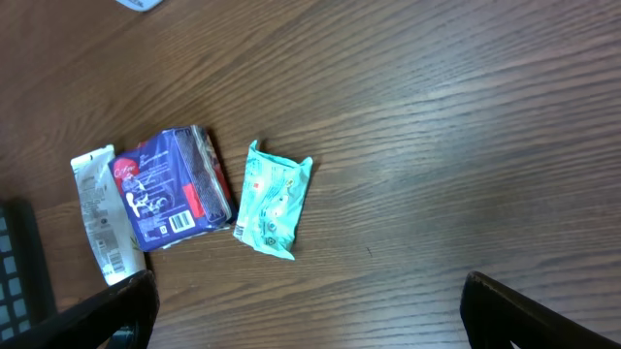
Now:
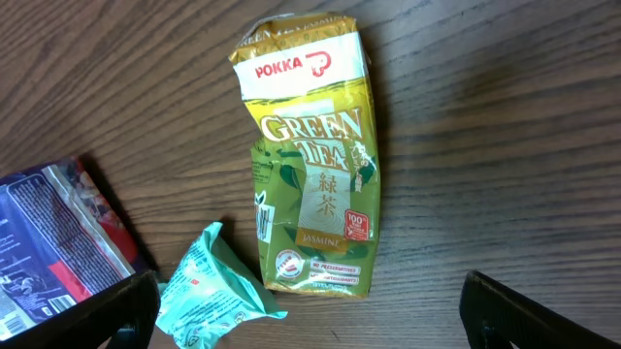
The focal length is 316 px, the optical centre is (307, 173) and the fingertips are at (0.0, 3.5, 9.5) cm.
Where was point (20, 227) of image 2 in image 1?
[174, 157]
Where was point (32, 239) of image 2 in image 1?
[178, 166]
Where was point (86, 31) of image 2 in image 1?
[232, 50]
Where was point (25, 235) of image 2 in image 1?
[175, 163]
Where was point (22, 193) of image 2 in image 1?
[180, 136]
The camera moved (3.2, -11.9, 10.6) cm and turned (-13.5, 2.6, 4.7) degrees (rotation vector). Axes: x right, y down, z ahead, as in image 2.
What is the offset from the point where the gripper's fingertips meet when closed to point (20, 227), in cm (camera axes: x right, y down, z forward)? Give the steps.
Match in image 1: (174, 157)
Lens distortion: small
Without the rotation = (174, 157) rotated by (13.5, -2.6, -4.7) degrees = (147, 91)
Parallax in y = 91 - 227 = -136 px
Pixels from centre = 91 - 173 = -82 px
Depth = (focal length * move down - pixels from centre * move ahead) / parallax = (316 * (-11.9) - (-82) * 10.6) / (-136) = (-3760.4 - (-869.2)) / (-136) = -2891.2 / (-136) = 21.3 cm
Right of the camera ~ -19.6 cm
Down from the camera ~ 3.7 cm
From the fingertips = (right, down, depth) - fingertips = (-19.6, 3.7, 21.3) - (0.0, 3.5, 9.5) = (-19.6, 0.2, 11.8) cm
If I closed now, would that point be between the fingertips? no
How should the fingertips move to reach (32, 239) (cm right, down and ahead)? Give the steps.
Match in image 1: (178, 166)
Lens distortion: small
Without the rotation = (178, 166) rotated by (13.5, -2.6, -4.7) degrees = (153, 101)
Parallax in y = 101 - 239 = -138 px
Pixels from centre = 101 - 173 = -72 px
Depth = (focal length * move down - pixels from centre * move ahead) / parallax = (316 * (-11.9) - (-72) * 10.6) / (-138) = (-3760.4 - (-763.2)) / (-138) = -2997.2 / (-138) = 21.7 cm
Right of the camera ~ -19.2 cm
Down from the camera ~ 4.7 cm
From the fingertips = (right, down, depth) - fingertips = (-19.2, 4.7, 21.7) - (0.0, 3.5, 9.5) = (-19.2, 1.2, 12.2) cm
If I closed now, would that point be between the fingertips? no
